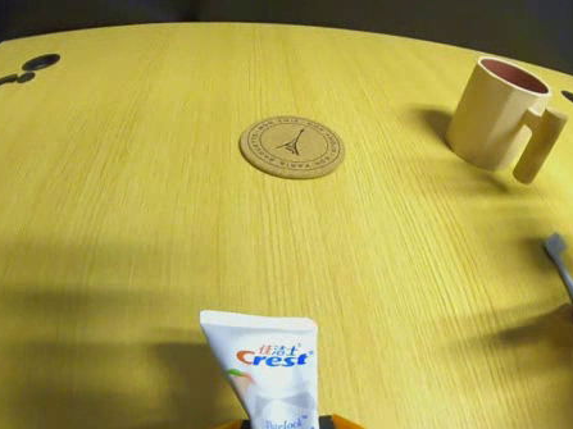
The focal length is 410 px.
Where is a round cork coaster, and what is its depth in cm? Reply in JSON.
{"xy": [292, 147], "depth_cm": 34.2}
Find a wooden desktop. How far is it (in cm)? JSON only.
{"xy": [49, 286], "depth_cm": 22.9}
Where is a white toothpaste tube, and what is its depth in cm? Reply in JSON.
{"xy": [277, 387], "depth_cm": 13.2}
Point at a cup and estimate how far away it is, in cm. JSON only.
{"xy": [494, 114], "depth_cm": 31.6}
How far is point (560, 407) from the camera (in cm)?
21.2
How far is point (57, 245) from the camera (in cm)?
25.0
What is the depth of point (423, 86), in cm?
46.7
